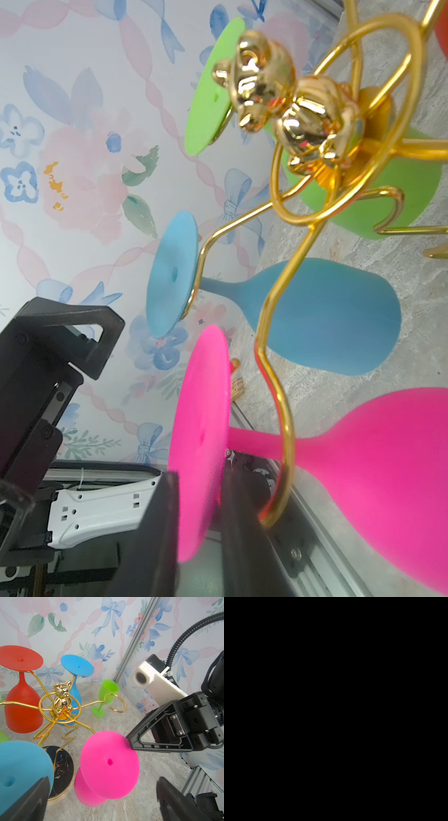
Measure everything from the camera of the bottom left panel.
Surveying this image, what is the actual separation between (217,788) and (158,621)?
2.882 feet

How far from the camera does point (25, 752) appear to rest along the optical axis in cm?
12.5

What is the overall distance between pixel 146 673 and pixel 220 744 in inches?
5.12

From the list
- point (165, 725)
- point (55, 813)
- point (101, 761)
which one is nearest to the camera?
point (101, 761)

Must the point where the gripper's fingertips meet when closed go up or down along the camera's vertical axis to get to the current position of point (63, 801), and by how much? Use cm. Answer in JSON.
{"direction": "down", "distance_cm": 20.2}

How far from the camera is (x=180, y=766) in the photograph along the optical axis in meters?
0.660

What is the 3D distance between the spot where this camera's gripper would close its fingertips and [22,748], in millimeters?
95

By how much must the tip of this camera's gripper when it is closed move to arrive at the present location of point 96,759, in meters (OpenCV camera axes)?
(-0.012, 0.005, 0.061)

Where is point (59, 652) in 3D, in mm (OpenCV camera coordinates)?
(-249, -245, 574)

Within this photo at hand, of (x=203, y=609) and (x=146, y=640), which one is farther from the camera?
(x=146, y=640)

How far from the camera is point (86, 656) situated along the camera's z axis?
690mm

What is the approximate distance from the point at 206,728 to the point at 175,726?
0.033 meters

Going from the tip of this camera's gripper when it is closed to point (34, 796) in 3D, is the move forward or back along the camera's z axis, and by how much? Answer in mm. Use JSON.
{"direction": "back", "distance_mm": 23}

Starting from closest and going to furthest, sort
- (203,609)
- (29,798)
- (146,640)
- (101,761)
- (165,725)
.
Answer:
(29,798) → (101,761) → (165,725) → (203,609) → (146,640)

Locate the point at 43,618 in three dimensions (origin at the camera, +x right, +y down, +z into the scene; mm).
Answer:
(-256, -312, 451)

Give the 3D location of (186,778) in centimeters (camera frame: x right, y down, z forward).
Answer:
(35.6, 31.2, 62.6)

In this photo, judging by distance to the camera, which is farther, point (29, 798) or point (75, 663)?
point (75, 663)

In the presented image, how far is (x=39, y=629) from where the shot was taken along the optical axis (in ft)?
1.529

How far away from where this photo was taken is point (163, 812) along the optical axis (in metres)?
0.086

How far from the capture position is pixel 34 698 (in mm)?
274

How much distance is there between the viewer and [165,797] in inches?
3.26

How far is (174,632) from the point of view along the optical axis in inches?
26.96

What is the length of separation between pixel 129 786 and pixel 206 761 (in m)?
0.744

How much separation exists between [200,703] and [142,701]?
738 millimetres

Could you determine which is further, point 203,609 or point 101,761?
point 203,609

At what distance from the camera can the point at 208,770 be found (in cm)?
69.6

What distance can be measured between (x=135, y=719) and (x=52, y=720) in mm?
619
